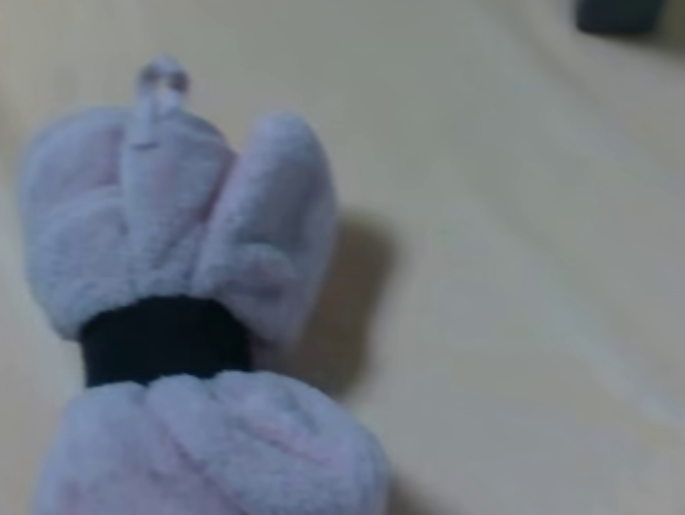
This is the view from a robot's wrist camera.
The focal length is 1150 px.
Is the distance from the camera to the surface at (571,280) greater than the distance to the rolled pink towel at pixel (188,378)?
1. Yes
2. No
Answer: 1
